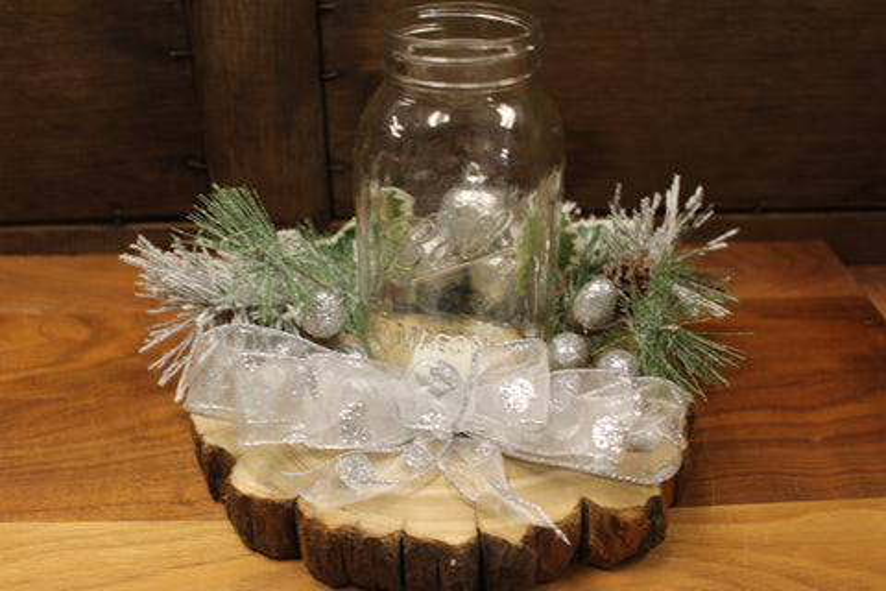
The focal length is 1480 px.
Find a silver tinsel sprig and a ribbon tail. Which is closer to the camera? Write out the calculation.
Silver tinsel sprig: pixel (246, 277), depth ≈ 80.5 cm
Ribbon tail: pixel (362, 473), depth ≈ 72.8 cm
Comparison: 72.8 < 80.5
Answer: ribbon tail
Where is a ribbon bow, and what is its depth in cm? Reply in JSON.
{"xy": [432, 418], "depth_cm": 75.2}
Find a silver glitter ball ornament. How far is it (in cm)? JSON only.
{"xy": [595, 303], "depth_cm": 81.5}
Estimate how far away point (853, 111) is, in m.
1.048
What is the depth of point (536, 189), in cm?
78.9
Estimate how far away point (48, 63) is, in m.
1.013
